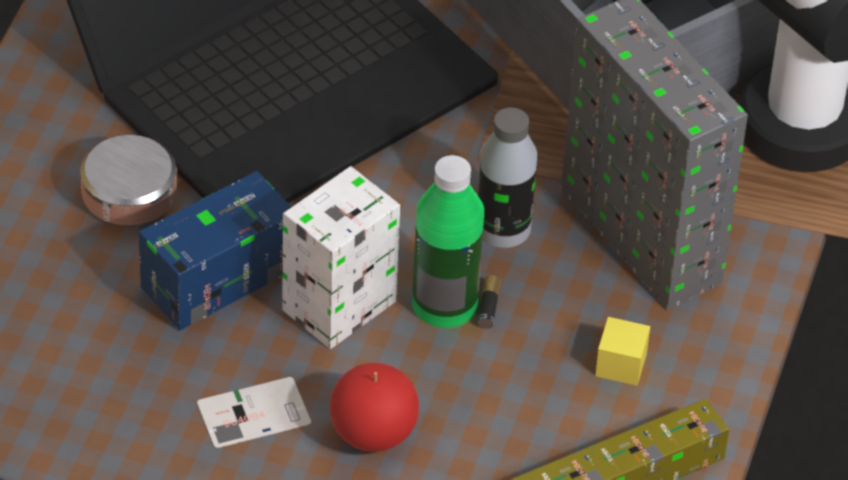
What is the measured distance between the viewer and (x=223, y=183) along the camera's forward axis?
3.227 m

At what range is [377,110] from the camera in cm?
329.2

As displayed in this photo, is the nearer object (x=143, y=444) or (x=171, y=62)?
(x=143, y=444)

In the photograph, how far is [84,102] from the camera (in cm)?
330.2

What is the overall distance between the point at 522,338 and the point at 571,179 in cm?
17.1

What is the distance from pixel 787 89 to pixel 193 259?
0.566 m

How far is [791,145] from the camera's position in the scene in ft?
10.665

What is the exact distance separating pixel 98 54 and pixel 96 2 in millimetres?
48

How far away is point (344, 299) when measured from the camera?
121.50 inches

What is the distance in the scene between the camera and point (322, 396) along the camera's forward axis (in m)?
3.086

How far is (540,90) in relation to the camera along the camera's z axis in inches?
131.14

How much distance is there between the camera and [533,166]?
123.68 inches

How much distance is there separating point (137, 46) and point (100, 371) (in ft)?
1.175

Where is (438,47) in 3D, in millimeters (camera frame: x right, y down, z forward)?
(13, -179, 3347)

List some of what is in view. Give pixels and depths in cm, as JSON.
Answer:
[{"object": "card", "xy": [253, 412], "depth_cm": 307.1}, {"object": "box", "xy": [652, 151], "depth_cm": 306.3}]

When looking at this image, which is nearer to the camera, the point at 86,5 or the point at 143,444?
the point at 143,444

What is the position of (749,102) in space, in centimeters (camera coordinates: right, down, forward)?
(29.6, -12.5, 328.2)
